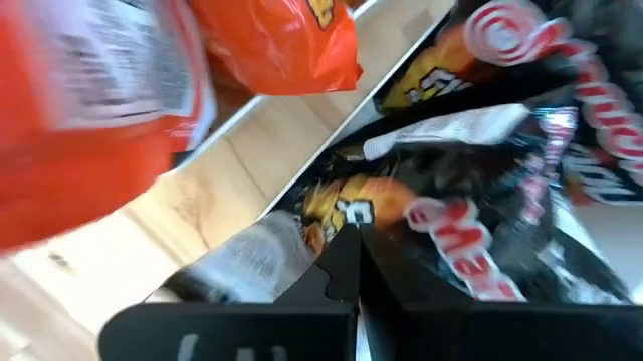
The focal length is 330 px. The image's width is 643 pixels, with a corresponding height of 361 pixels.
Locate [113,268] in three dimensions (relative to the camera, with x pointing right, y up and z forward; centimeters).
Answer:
(-13.6, -5.5, 20.6)

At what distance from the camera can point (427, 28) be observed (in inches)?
7.16

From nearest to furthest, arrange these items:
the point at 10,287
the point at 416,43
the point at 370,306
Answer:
the point at 370,306 → the point at 416,43 → the point at 10,287

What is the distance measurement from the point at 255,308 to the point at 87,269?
0.746 feet

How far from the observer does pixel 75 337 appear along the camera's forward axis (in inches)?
8.45

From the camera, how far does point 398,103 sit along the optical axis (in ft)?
0.554

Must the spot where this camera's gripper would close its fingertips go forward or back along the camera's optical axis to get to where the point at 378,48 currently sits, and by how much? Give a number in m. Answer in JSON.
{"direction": "forward", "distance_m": 0.075}

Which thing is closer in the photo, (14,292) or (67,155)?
(67,155)

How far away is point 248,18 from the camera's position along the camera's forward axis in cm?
8.4

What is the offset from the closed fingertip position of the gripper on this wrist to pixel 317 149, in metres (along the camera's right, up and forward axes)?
(-0.015, 0.038, 0.086)

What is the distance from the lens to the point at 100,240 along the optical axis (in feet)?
0.662

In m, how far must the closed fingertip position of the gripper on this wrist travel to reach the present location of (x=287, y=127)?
0.103

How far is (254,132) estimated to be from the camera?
0.192m

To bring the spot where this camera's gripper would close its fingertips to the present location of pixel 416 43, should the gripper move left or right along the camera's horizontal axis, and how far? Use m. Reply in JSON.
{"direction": "right", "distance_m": 0.041}

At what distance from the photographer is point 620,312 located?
34mm

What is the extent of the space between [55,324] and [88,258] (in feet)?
0.179

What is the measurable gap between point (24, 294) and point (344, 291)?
0.250 meters

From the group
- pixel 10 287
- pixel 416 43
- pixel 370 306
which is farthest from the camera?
pixel 10 287

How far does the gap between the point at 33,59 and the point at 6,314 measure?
0.824 feet

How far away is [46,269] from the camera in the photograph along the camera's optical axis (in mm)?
204

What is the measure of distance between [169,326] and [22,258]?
9.63 inches

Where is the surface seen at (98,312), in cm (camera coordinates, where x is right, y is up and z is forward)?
(-14.9, -8.6, 21.2)

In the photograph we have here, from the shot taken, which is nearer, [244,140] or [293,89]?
[293,89]

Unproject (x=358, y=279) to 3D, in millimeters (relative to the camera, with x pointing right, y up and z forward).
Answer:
(7, -21, 69)

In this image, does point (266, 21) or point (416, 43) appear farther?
point (416, 43)

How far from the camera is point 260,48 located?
0.089m
